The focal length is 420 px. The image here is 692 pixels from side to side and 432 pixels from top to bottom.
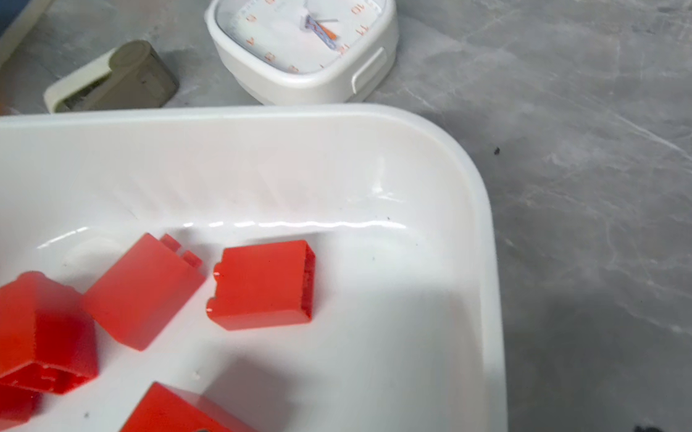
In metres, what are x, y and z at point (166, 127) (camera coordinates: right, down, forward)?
(-0.072, -0.034, 0.187)

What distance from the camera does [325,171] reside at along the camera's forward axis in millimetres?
188

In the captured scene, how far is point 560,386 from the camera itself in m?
0.152

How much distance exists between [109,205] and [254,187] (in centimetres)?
8.2

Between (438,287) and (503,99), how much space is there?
0.119 m

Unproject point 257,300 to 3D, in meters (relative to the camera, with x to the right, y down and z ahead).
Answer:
(-0.036, 0.034, 0.186)

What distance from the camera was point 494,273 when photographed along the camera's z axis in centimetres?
11.6

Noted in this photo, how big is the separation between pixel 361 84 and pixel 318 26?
3.7cm

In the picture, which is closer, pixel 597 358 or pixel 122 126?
pixel 597 358

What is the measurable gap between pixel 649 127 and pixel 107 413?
0.957 ft

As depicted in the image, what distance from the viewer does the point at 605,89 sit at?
222 mm

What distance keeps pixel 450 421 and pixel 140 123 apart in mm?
168

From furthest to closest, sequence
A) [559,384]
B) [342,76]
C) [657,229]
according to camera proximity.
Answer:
1. [342,76]
2. [657,229]
3. [559,384]

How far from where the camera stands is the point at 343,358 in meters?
0.179

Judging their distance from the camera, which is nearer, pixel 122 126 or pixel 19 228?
pixel 122 126

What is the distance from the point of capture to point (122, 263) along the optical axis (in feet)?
0.689

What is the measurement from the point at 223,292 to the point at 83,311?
0.064 m

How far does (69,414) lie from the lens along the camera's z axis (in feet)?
0.650

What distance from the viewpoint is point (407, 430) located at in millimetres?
160

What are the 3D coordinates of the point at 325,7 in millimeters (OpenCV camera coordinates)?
(-9, -110, 240)

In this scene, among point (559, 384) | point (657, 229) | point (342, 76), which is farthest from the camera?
point (342, 76)

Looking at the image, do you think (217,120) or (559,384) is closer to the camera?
(559,384)

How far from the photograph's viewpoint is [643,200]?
0.182 m
